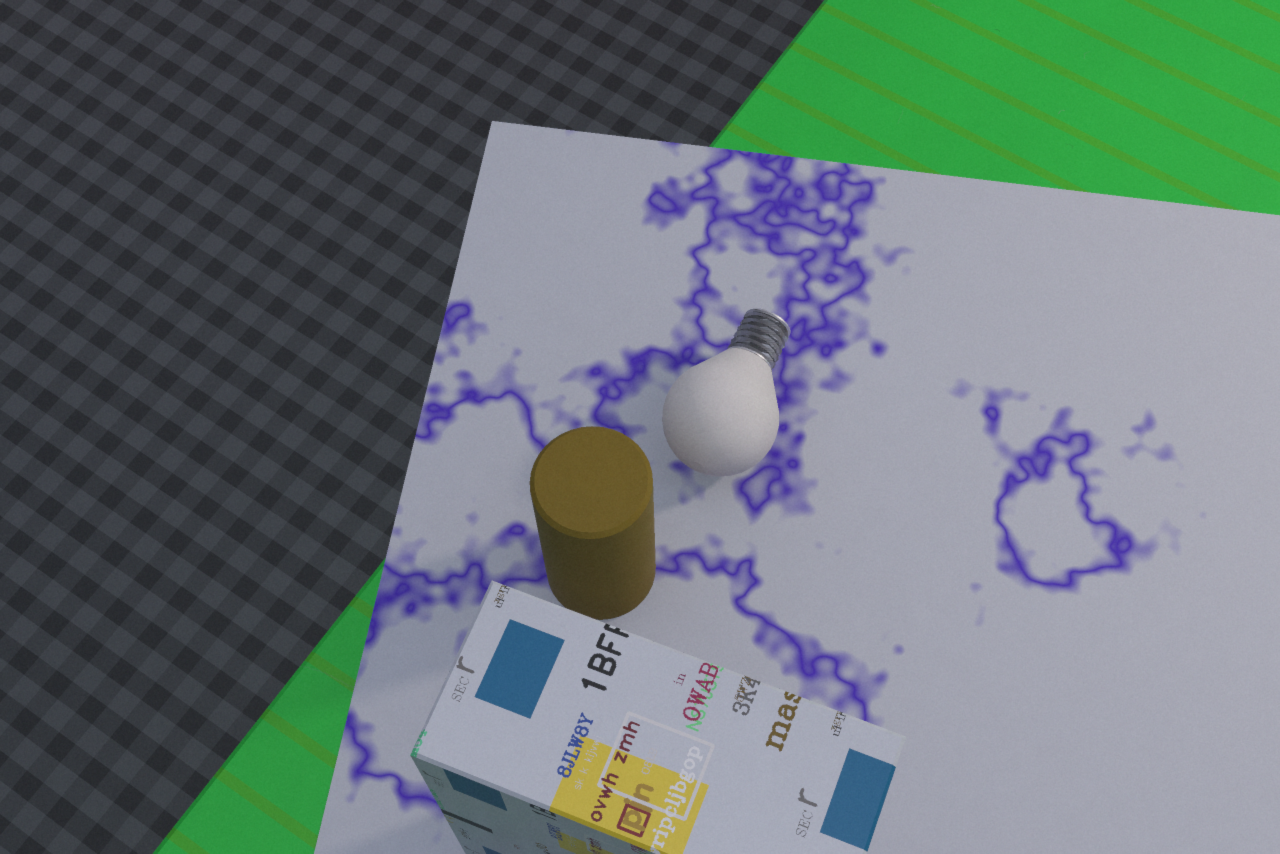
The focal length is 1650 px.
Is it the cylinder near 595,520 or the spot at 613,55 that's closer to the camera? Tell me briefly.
the cylinder near 595,520
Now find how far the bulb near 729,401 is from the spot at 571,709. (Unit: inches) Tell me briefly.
Close to 7.5in.
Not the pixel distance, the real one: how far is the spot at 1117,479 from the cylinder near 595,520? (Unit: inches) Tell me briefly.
approx 7.4in
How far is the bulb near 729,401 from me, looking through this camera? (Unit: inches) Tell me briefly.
Somewhere near 20.3in.
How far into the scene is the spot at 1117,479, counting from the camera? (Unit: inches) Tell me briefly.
Around 21.4in.
